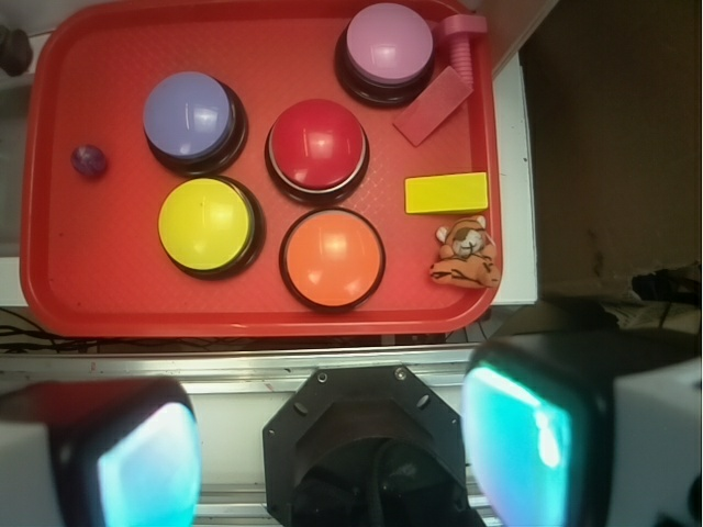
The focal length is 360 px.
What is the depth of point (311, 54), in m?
0.315
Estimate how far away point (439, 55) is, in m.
0.312
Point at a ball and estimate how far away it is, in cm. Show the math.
Location: (90, 160)
Opposite edges: (72, 152), (106, 169)
Size in the image = sqrt((106 - 72)**2 + (169 - 152)**2) = 38 px
Real size ~ 2.9 cm
Distance = focal length * real size / size in the image = 360 * 2.9 / 38 = 27.5 cm
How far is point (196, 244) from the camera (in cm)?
27.6
